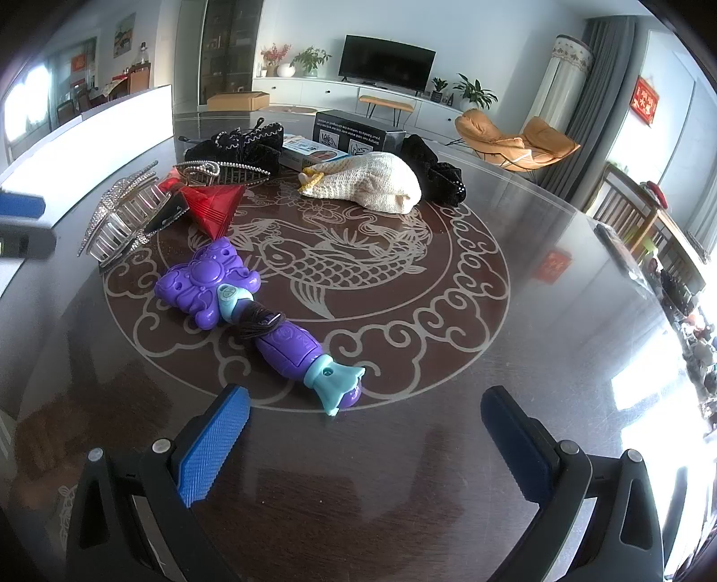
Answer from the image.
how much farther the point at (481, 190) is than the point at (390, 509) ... 23.1 cm
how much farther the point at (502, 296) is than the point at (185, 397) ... 8.5 cm
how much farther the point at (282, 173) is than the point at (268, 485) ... 15.8 cm
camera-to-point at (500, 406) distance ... 8.8 cm
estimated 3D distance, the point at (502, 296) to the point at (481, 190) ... 20.7 cm
